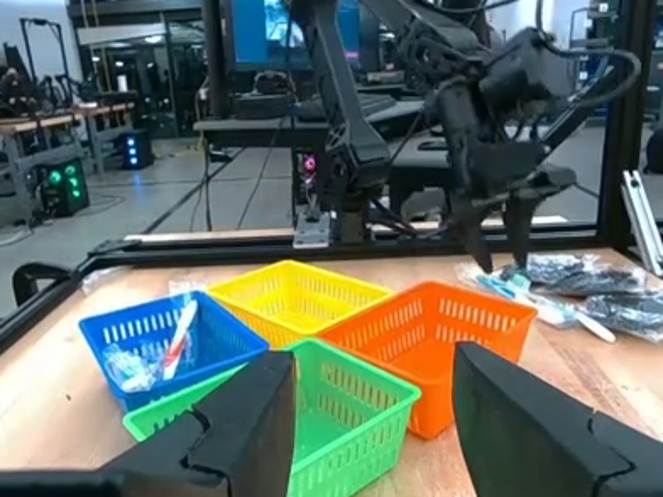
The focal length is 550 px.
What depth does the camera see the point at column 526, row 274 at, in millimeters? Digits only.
662

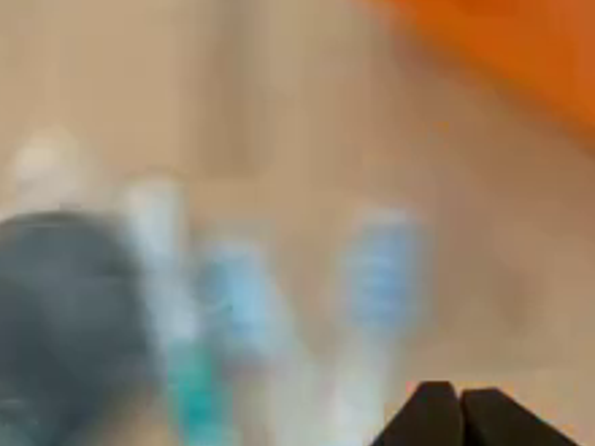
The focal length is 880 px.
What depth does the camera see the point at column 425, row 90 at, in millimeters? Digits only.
264

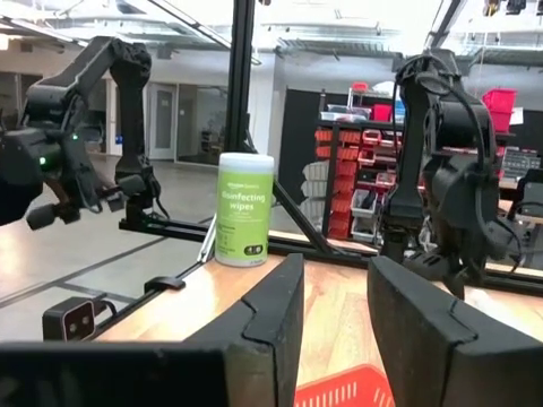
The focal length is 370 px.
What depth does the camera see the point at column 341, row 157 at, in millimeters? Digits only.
2752

